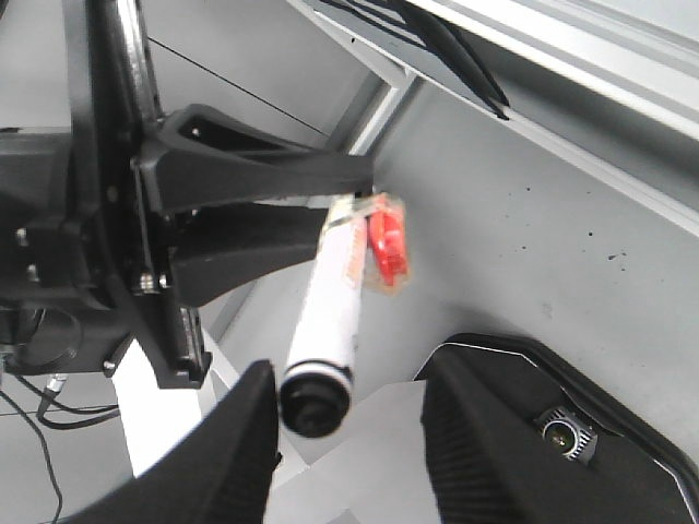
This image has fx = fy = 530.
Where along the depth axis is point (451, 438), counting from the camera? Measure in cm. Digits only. 9.4
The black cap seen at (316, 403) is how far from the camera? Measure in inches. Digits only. 4.3
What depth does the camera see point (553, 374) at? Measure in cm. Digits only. 98.2
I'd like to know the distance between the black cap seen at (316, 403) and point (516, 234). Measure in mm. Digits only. 1052
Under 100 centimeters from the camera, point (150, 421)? yes
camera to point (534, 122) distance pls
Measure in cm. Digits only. 62.4
